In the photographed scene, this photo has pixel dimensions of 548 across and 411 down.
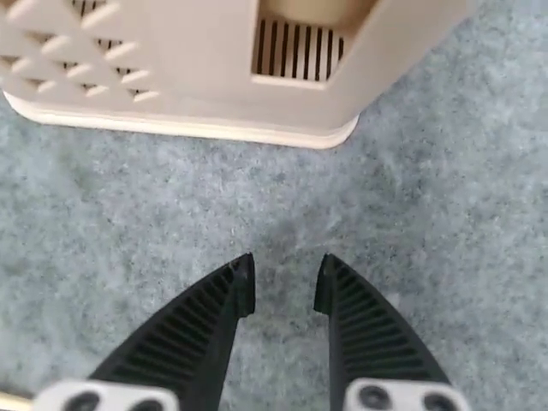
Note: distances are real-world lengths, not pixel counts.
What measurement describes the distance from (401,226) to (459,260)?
0.028 m

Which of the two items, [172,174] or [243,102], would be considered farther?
[172,174]

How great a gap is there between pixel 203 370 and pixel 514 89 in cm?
17.7

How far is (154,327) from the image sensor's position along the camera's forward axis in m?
0.095

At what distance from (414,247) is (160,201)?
0.106 metres

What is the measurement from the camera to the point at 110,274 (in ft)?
0.490

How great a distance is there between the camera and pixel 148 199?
0.154 meters

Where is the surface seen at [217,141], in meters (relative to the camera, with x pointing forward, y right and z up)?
(0.159, -0.022, 0.024)

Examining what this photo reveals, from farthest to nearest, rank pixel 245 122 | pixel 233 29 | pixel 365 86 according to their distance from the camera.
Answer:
pixel 245 122
pixel 365 86
pixel 233 29

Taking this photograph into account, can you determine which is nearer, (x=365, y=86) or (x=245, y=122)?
(x=365, y=86)

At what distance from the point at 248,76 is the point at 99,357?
116 millimetres

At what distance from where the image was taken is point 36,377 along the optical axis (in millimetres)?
143

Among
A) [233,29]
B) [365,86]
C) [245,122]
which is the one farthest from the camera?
[245,122]

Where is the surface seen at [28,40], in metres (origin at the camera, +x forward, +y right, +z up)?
(0.093, -0.058, 0.039)

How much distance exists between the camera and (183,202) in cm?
15.5

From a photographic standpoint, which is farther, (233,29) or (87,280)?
(87,280)

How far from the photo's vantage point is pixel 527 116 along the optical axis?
0.574 ft

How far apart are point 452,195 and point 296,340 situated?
0.089 meters

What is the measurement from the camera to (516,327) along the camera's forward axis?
0.163m

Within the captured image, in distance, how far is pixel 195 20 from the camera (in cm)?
8.0

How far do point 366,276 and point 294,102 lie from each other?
7.9 cm

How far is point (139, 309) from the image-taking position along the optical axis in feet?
0.488

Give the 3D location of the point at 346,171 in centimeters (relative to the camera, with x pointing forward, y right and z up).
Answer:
(16.3, 3.2, 1.2)
